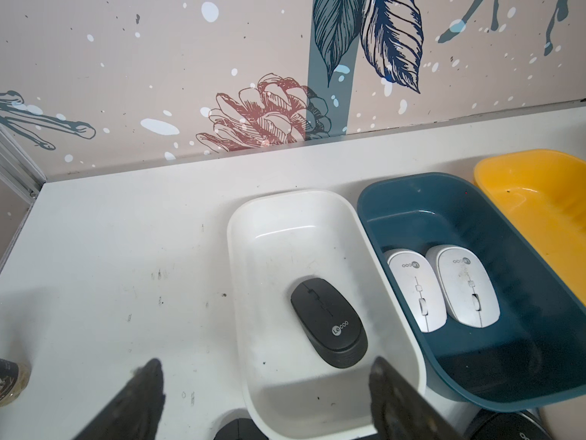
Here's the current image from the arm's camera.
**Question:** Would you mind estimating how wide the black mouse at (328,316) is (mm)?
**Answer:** 58 millimetres

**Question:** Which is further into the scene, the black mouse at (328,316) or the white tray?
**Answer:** the white tray

